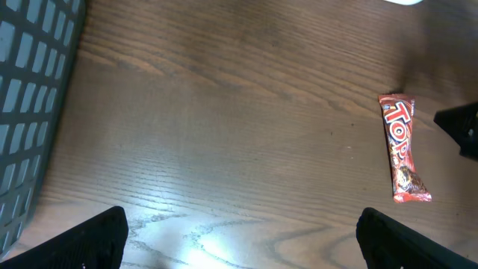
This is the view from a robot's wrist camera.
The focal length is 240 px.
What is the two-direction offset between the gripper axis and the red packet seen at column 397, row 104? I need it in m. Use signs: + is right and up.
(0.251, -0.052)

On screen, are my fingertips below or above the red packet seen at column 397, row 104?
below

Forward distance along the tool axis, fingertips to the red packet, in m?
0.295

